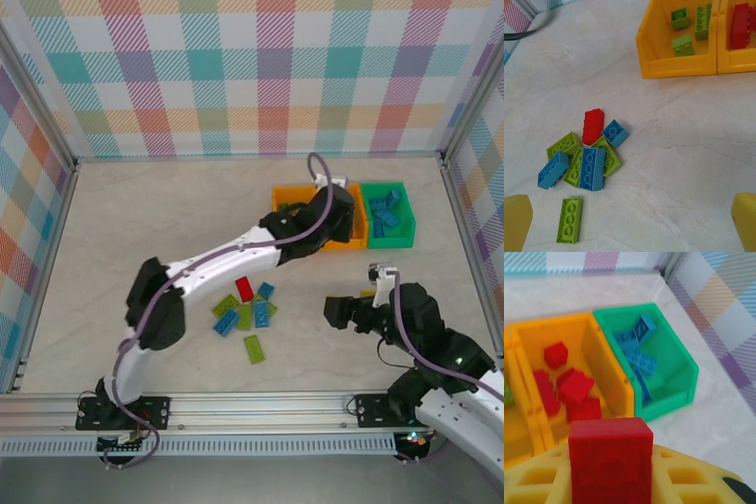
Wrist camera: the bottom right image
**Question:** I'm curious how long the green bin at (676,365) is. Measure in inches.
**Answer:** 7.2 inches or so.

